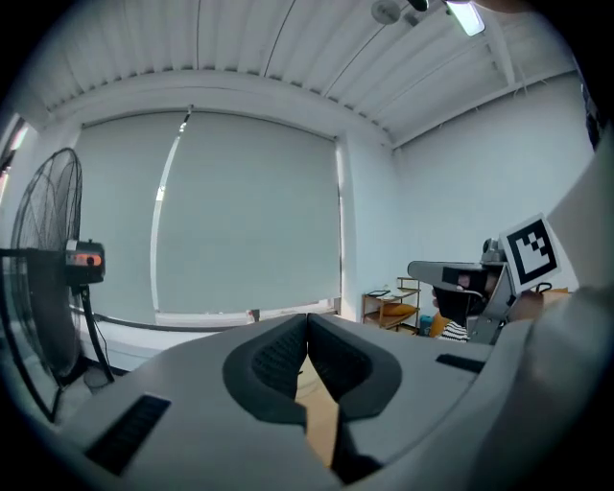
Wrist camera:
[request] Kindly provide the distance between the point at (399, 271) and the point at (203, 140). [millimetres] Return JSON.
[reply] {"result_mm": 2915}
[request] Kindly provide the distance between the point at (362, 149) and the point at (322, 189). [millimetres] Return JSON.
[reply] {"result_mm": 896}
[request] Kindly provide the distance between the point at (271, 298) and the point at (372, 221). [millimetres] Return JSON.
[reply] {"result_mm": 1444}
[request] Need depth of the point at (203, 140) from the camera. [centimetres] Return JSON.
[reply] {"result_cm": 113.4}
